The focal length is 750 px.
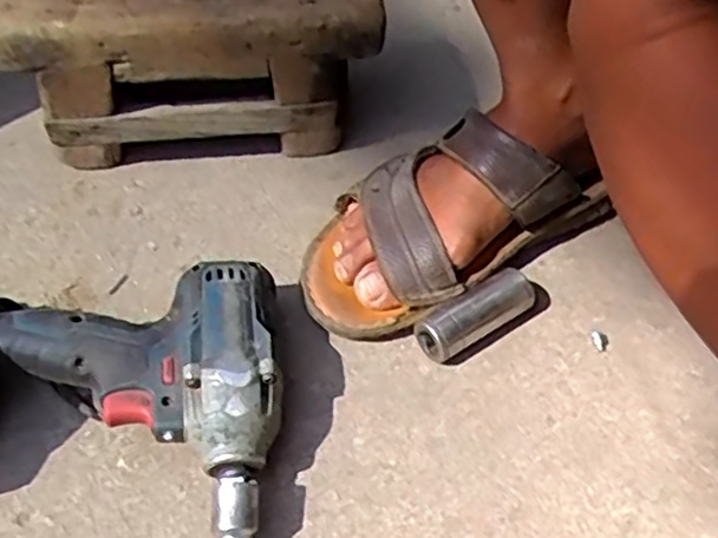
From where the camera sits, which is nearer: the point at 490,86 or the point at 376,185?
the point at 376,185

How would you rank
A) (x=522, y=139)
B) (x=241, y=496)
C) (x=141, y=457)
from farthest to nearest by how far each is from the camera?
(x=522, y=139), (x=141, y=457), (x=241, y=496)

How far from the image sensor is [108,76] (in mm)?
468

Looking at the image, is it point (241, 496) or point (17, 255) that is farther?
point (17, 255)

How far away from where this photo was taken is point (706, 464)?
444mm

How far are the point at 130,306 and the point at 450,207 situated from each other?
0.704ft

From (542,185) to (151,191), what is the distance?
26.9 cm

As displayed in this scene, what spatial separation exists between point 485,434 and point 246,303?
162mm

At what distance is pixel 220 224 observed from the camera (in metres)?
0.520

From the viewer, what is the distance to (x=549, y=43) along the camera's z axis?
43.2 centimetres

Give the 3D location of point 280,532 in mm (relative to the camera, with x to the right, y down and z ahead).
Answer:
(-43, 143, 409)

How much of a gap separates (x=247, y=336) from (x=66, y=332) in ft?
0.328

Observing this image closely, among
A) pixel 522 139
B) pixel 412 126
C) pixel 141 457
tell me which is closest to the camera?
pixel 141 457

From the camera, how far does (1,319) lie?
40.8 cm

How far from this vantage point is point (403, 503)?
42.3 centimetres

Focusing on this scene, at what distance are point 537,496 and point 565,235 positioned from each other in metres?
0.190

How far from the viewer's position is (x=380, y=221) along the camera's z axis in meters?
0.486

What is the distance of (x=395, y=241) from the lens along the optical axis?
48.1cm

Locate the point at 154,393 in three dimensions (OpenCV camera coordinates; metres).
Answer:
(-0.111, 0.068, 0.406)

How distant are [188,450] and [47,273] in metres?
0.156

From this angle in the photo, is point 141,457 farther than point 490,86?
No

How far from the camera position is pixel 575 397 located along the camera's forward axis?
1.531ft

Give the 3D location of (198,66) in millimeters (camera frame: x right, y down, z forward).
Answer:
(-103, -130, 477)
